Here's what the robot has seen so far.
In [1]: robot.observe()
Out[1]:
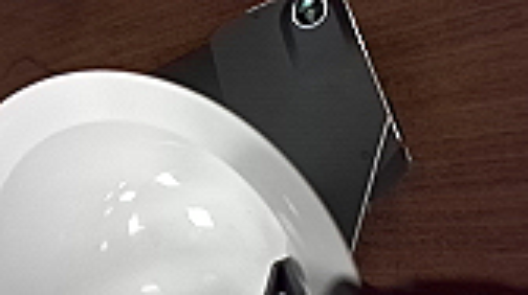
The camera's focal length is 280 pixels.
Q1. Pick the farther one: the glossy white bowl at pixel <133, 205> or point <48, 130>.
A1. Looks like the glossy white bowl at pixel <133, 205>.

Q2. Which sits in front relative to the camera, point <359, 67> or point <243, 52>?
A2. Point <359, 67> is nearer.

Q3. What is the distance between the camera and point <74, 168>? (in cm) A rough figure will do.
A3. Around 15 cm.

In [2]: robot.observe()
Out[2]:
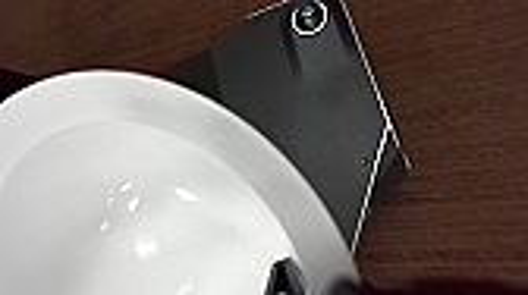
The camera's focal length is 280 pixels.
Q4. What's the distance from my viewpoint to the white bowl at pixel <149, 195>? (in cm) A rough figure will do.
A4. Roughly 16 cm.

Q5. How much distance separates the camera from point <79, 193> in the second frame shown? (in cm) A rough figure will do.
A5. It's 15 cm away.

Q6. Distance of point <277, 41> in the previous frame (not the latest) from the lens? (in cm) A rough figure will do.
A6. About 44 cm from the camera.

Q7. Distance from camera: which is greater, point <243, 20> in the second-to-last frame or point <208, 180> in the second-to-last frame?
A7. Point <243, 20> in the second-to-last frame is deeper.

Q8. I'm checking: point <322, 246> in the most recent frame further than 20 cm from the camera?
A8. no

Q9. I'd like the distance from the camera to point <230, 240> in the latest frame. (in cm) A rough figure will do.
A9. Around 15 cm.

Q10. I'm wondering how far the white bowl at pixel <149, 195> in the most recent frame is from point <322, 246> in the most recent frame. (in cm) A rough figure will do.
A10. Around 10 cm.

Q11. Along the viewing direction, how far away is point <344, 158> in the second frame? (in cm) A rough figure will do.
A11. That's 38 cm.

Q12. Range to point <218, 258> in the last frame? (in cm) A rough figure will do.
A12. 15 cm.

